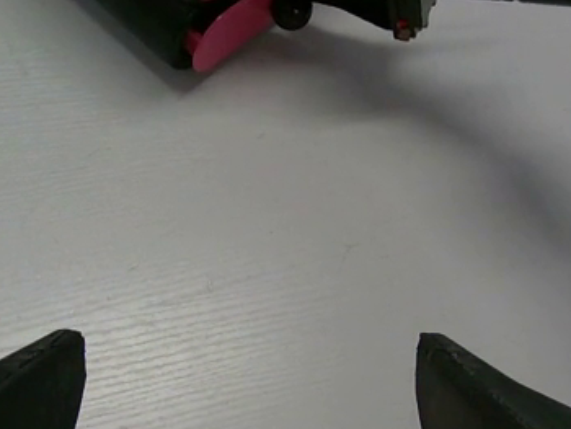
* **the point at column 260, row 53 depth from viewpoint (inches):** 19.4
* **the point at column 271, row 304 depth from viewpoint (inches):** 15.6
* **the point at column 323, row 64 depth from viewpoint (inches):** 19.9
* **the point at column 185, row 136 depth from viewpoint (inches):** 17.3
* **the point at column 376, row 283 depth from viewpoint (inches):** 16.7
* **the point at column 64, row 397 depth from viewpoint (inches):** 5.3
